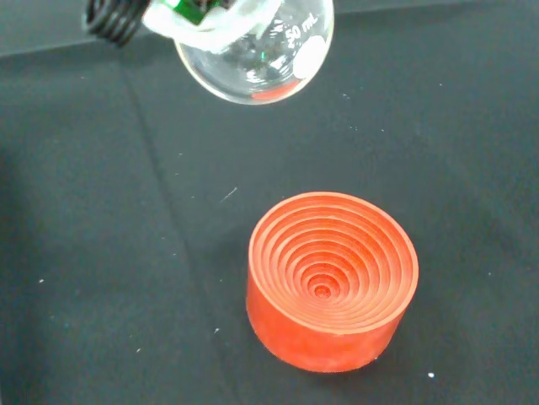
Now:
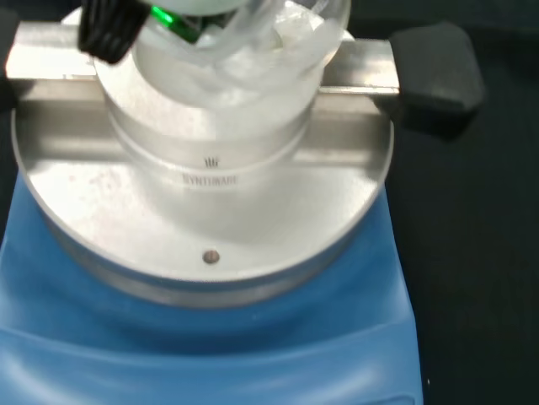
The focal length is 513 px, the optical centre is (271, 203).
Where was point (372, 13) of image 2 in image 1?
[3, 54]
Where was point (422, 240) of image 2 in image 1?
[38, 191]
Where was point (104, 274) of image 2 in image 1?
out of view
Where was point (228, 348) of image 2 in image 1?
out of view
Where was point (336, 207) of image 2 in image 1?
out of view
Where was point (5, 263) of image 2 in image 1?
out of view
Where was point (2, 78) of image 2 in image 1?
out of view
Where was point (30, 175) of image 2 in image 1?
out of view
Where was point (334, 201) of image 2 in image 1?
out of view
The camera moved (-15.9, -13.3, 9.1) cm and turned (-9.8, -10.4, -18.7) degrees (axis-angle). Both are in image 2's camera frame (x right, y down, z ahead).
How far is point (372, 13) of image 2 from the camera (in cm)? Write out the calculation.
In image 1: (3, 54)
Lens distortion: small
Without the rotation = (3, 54) rotated by (9.8, 10.4, 18.7) degrees = (170, -98)
Disparity in x = 170 - 372 = -202 px
Pixels from centre = 170 - 271 = -101 px
Depth = (focal length * move right - pixels from centre * move ahead) / disparity = (513 * (-15.9) - (-101) * 9.1) / (-202) = (-8156.7 - (-919.1)) / (-202) = -7237.6 / (-202) = 35.8 cm
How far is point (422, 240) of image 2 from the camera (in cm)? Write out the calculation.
In image 1: (38, 191)
Lens distortion: small
Without the rotation = (38, 191) rotated by (9.8, 10.4, 18.7) degrees = (166, 49)
Disparity in x = 166 - 422 = -256 px
Pixels from centre = 166 - 271 = -105 px
Depth = (focal length * move right - pixels from centre * move ahead) / disparity = (513 * (-15.9) - (-105) * 9.1) / (-256) = (-8156.7 - (-955.5)) / (-256) = -7201.2 / (-256) = 28.1 cm
